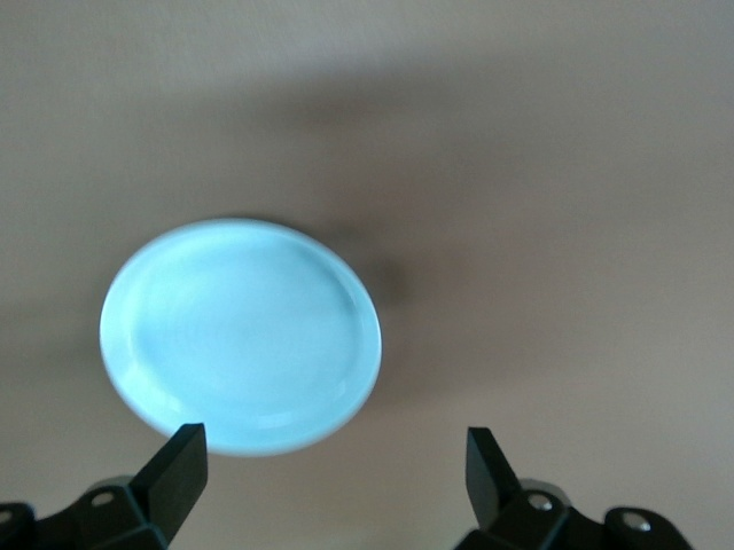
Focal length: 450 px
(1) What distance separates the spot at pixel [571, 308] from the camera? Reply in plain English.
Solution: The depth is 12.9 inches.
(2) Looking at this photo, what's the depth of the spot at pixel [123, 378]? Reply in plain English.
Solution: It's about 12.1 inches away.
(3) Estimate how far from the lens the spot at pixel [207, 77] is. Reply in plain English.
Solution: Approximately 9.5 inches.
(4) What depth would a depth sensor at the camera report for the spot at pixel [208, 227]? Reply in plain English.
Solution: The depth is 10.7 inches.
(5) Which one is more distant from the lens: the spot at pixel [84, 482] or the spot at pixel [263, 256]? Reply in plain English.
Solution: The spot at pixel [84, 482] is the more distant one.
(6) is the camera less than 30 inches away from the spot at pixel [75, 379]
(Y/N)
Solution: Y
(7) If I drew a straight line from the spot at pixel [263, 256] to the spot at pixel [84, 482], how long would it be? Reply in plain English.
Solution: Estimated: 10.0 inches.
